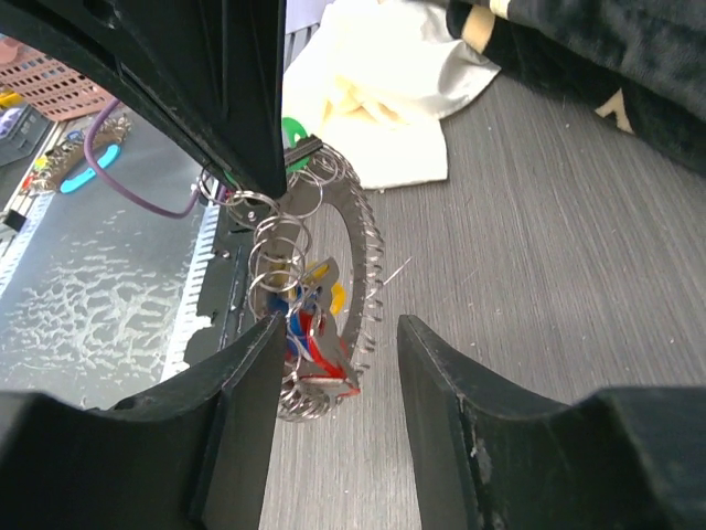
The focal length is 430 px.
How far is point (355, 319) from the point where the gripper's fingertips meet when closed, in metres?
0.062

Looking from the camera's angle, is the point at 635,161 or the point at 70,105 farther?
the point at 70,105

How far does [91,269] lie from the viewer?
1.864 ft

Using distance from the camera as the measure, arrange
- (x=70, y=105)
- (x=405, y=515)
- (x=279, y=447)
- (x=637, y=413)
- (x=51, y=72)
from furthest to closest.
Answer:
(x=70, y=105), (x=51, y=72), (x=279, y=447), (x=405, y=515), (x=637, y=413)

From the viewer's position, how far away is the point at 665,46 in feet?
0.914

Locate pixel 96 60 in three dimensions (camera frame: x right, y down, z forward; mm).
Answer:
(-78, -65, 134)

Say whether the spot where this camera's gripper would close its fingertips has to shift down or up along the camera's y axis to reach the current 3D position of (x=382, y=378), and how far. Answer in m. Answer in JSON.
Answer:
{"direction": "down", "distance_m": 0.070}

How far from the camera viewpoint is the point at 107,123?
74.7 centimetres

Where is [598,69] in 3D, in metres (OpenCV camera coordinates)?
(0.208, -0.166, 0.354)

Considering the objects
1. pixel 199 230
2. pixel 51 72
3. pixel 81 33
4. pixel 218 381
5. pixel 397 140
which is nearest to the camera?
pixel 218 381

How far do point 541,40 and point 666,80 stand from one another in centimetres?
13.4

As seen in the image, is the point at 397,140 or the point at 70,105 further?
the point at 70,105

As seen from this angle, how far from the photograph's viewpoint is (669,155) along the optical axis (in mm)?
352

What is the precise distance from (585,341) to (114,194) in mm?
644

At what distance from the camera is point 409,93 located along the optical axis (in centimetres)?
46.7

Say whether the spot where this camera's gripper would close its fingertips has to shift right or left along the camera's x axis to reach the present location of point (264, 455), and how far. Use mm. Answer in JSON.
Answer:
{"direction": "left", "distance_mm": 20}

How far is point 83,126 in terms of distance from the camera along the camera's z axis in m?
0.816

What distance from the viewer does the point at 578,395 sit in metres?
0.296

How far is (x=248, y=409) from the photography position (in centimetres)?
9.5

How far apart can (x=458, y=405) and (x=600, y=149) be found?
403 millimetres

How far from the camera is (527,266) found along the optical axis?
0.357m

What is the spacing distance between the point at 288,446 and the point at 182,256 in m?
0.274

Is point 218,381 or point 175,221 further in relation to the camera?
point 175,221

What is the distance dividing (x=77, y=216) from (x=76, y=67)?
1.980ft

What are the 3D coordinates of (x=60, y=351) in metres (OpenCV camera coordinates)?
(-0.339, 0.096, 0.506)

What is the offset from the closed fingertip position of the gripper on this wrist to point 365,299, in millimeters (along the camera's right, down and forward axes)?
(11, -3, 64)

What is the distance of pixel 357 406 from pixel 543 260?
0.634ft
